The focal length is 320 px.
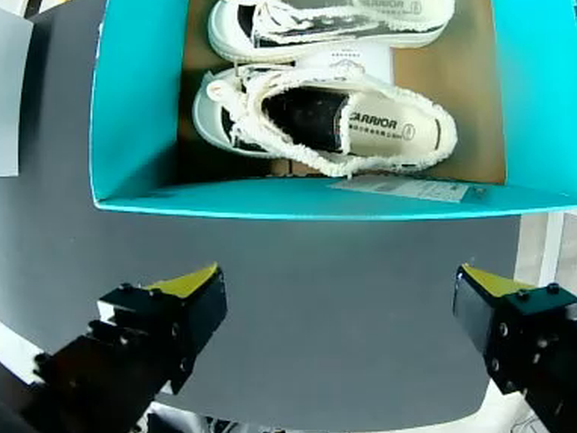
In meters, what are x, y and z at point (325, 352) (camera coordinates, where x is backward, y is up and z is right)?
(-0.386, -0.178, 0.041)

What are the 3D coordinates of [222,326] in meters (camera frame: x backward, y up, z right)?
(-0.401, -0.148, -0.090)

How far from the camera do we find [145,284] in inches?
16.17

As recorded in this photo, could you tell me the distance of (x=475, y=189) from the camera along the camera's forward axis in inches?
9.52

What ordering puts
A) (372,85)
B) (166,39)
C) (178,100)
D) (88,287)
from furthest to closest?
(88,287) → (178,100) → (166,39) → (372,85)

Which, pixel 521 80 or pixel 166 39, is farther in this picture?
pixel 166 39

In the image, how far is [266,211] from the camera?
20.4 cm

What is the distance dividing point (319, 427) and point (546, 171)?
46.5 centimetres

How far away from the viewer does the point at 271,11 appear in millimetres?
241

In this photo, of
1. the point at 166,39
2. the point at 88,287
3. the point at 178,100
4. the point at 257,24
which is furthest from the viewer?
the point at 88,287

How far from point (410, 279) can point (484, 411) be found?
1.457 meters

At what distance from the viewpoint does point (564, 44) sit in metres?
0.160

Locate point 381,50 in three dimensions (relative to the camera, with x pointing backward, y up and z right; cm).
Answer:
(-30.5, 18.2, 9.9)

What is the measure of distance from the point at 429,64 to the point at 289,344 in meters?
0.381

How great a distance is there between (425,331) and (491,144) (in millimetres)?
246

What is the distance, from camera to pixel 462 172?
0.310 metres

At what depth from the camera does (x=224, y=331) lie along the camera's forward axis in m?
0.402

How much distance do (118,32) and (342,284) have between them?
1.150 feet

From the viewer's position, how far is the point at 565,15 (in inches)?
5.75

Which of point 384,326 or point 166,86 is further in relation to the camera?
point 384,326

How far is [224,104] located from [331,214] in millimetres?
156

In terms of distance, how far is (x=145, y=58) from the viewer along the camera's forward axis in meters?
0.267

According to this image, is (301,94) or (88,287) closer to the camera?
(301,94)
